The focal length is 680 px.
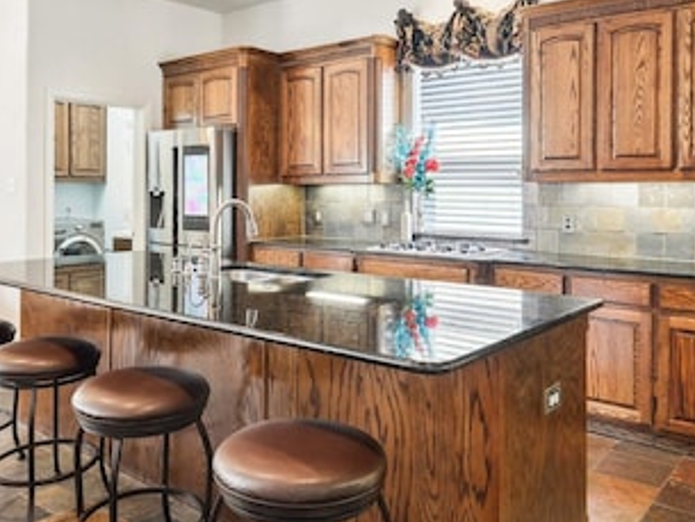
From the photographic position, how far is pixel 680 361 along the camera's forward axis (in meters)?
3.41

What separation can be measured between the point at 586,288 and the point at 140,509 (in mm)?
2408

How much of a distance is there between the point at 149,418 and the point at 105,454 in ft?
4.36

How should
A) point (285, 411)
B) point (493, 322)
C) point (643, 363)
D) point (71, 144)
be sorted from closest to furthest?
point (493, 322)
point (285, 411)
point (643, 363)
point (71, 144)

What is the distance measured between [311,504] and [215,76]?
14.0ft

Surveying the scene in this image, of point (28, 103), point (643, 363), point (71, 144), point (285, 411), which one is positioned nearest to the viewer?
point (285, 411)

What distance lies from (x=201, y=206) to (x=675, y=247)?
10.8 feet

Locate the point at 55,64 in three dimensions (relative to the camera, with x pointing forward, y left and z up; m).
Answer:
(4.88, 2.20, 1.48)

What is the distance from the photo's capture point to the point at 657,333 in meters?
3.46

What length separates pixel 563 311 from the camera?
2182 mm

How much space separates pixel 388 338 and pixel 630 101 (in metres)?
2.58

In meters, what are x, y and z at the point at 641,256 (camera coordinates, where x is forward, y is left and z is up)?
(4.03, -1.71, 0.05)

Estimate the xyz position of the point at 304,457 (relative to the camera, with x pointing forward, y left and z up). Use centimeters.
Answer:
(169, 11, -46)

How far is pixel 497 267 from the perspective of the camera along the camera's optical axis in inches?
153

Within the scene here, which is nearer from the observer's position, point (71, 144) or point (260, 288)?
point (260, 288)

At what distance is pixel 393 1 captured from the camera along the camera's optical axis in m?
4.93

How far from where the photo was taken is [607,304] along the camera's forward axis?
3573 mm

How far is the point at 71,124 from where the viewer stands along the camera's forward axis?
6.34 meters

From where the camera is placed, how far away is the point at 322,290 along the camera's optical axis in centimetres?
259

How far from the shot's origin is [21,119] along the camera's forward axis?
4.79 meters

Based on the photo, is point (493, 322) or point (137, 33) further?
point (137, 33)

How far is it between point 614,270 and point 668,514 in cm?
117
